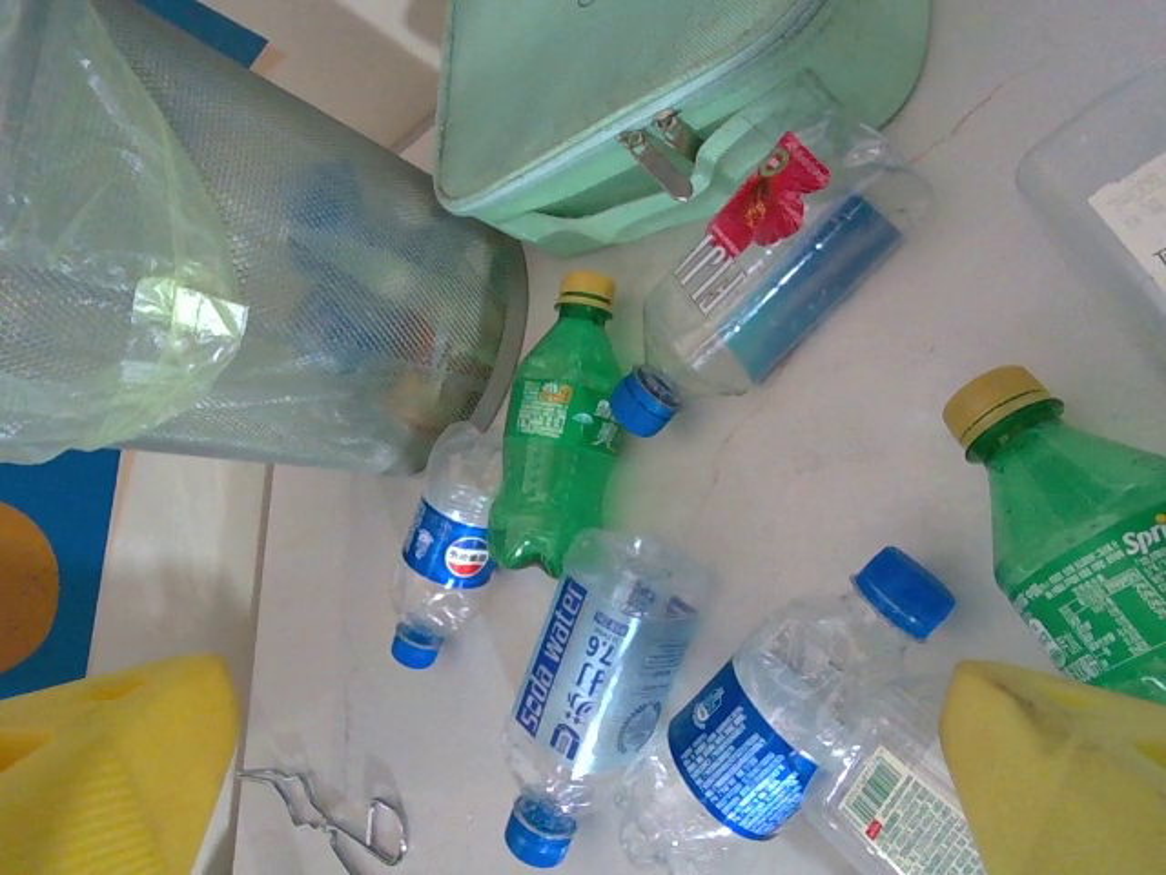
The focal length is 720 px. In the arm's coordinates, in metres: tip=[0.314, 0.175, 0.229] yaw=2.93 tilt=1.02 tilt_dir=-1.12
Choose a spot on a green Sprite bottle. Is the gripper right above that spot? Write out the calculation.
Green Sprite bottle: at (1075, 547)
Going straight down, the gripper lands at: (1037, 661)
Error right in the picture ≈ 0.028 m
Error up in the picture ≈ 0.032 m
Picture right, in the arm's axes = (cos(yaw), sin(yaw)) = (cos(2.93), sin(2.93)) = (-0.978, 0.210)
Picture up, in the arm's axes = (-sin(yaw), cos(yaw)) = (-0.210, -0.978)
Move = error right · picture right + error up · picture up = 0.028 · (-0.978, 0.210) + 0.032 · (-0.210, -0.978) = (-0.034, -0.025) m
Target = tip + move = (0.314, 0.175) + (-0.034, -0.025) = (0.280, 0.150) m
Distance to move = √((-0.034)² + (-0.025)²) = 0.042 m
Lined up (within 0.02 m)? 0.042 ≥ 0.02, so no
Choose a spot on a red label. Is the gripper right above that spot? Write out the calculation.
Red label: at (767, 205)
Going straight down, the gripper lands at: (1037, 661)
Error right in the picture ≈ -0.057 m
Error up in the picture ≈ 0.176 m
Picture right, in the arm's axes = (cos(yaw), sin(yaw)) = (cos(2.93), sin(2.93)) = (-0.978, 0.210)
Picture up, in the arm's axes = (-sin(yaw), cos(yaw)) = (-0.210, -0.978)
Move = error right · picture right + error up · picture up = -0.057 · (-0.978, 0.210) + 0.176 · (-0.210, -0.978) = (0.019, -0.184) m
Target = tip + move = (0.314, 0.175) + (0.019, -0.184) = (0.333, -0.009) m
Distance to move = √(0.019² + (-0.184)²) = 0.185 m
Lined up (within 0.02 m)? 0.185 ≥ 0.02, so no
